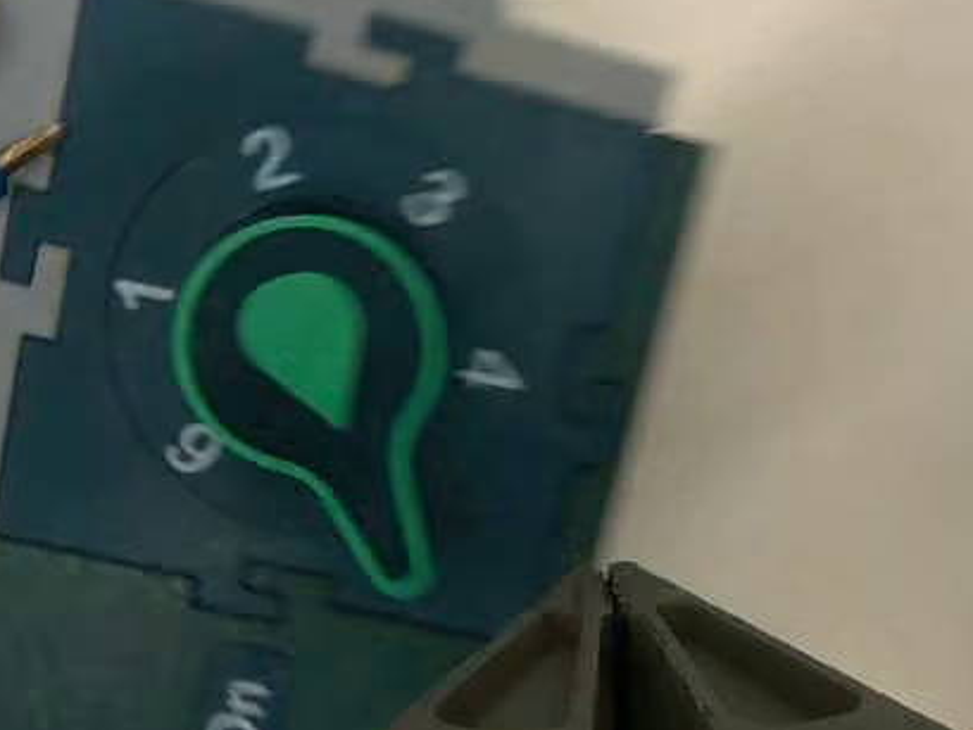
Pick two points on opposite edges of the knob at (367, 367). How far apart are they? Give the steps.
Actual size ≈ 3.9 cm
Edge pixels: (271, 470), (437, 293)
Size in pixels = √((437 - 271)² + (470 - 293)²) = 243 px
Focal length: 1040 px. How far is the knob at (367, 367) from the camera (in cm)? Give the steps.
Depth = focal length · actual size / size in pixels = 1040 · 3.9 / 243 = 16.7 cm
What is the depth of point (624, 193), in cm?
18.5
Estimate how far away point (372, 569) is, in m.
0.172
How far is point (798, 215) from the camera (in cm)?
27.9
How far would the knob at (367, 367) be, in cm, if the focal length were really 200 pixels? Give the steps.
Depth = focal length · actual size / size in pixels = 200 · 3.9 / 243 = 3.2 cm
